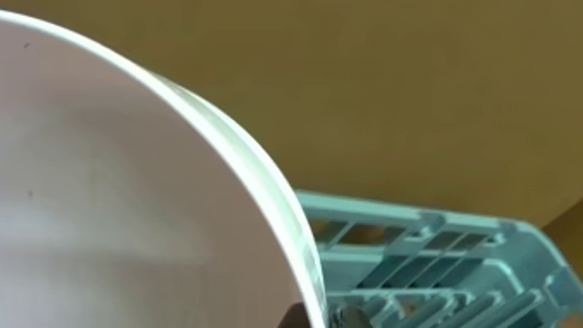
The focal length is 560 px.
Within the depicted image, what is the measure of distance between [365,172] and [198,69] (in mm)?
156

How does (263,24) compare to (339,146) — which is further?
(339,146)

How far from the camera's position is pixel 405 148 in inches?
14.03

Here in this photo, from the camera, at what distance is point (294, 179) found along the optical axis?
1.098 ft

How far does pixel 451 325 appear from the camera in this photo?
38.5cm

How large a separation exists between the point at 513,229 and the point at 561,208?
7.03 inches

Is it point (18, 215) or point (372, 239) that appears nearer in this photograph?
point (18, 215)

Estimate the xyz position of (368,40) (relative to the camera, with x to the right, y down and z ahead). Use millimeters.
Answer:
(37, -60, 264)

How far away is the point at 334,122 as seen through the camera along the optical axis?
30.7cm

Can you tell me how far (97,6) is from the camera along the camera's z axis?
20.2 cm

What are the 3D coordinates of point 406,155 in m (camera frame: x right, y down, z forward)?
(0.076, -0.006, 0.363)

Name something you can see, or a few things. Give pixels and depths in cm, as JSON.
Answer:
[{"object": "pale bowl", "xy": [4, 220], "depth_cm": 14.8}]

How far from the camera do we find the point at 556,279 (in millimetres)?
439

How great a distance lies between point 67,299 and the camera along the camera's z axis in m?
0.150

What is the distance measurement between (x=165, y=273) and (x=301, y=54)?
0.143 m

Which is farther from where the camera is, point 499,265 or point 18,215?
point 499,265

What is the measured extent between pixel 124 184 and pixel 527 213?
0.501 m

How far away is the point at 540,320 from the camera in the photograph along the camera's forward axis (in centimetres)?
44.2
